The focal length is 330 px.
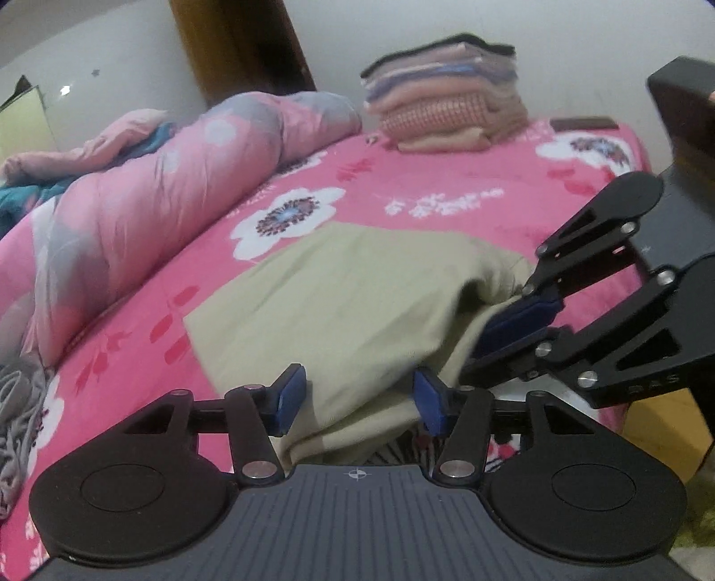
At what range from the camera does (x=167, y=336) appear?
37.6 cm

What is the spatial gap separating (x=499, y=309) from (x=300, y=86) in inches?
96.82

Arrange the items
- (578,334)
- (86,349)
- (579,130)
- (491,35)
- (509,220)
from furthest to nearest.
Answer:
1. (491,35)
2. (579,130)
3. (86,349)
4. (509,220)
5. (578,334)

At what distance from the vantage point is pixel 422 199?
43.5cm

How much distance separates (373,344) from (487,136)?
0.576 metres

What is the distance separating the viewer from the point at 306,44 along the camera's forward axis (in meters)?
1.715

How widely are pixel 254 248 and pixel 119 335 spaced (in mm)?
263

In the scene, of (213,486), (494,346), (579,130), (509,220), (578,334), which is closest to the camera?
(213,486)

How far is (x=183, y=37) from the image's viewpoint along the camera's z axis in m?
1.509

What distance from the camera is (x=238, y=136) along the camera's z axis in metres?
0.699

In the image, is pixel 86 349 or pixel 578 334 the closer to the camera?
pixel 578 334

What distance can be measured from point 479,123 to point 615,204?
503mm

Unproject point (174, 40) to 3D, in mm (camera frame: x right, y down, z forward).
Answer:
(-1435, -1991, 1747)

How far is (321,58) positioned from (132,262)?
190.5 cm

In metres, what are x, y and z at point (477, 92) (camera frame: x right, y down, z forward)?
(0.217, -0.371, 0.507)

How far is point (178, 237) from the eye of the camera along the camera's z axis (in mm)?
598

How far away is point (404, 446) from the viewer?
172 mm

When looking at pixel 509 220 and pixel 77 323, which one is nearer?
pixel 509 220

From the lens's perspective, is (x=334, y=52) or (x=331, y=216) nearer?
(x=331, y=216)

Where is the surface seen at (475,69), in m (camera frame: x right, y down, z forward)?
(0.204, -0.396, 0.466)

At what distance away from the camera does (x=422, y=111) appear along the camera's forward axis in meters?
0.598

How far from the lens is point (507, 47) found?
0.522m

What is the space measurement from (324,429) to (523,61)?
1.598 metres
